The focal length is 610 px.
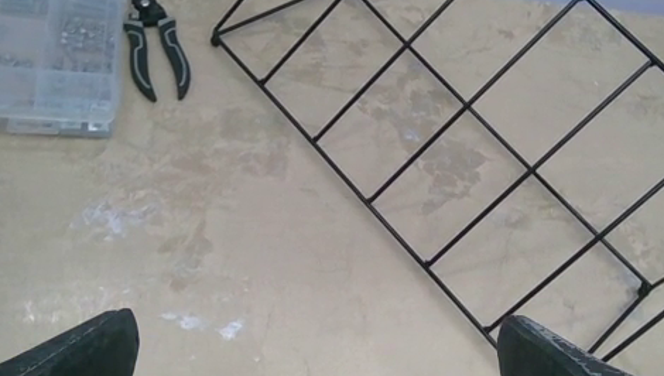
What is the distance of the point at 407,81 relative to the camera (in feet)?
2.390

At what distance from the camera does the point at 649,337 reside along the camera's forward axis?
630 millimetres

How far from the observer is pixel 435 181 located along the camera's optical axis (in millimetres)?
666

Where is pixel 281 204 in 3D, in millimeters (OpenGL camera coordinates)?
(-49, -17, -606)

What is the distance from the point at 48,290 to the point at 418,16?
54.0 cm

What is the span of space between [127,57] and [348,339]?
0.369 metres

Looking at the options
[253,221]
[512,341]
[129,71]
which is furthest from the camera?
[129,71]

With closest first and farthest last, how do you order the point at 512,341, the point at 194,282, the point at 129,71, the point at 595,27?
the point at 512,341
the point at 194,282
the point at 129,71
the point at 595,27

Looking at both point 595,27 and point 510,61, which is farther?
point 595,27

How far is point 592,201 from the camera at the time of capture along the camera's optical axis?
70.6cm

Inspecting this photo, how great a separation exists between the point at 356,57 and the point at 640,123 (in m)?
0.387

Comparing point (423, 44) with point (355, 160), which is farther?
point (423, 44)

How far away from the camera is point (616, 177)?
0.733 metres

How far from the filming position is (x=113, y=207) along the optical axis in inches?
22.22

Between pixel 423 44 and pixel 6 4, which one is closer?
pixel 6 4

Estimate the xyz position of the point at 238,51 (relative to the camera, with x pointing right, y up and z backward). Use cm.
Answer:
(-10.4, 15.1, -68.9)

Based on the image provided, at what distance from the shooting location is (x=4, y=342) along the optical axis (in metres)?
0.486

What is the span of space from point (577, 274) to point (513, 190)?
0.376ft

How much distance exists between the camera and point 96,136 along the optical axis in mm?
594

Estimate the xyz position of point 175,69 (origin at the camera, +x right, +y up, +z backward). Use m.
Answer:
(-0.163, 0.123, -0.649)

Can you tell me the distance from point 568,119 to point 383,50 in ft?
0.815

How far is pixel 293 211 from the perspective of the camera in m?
0.605

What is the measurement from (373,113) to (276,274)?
228mm
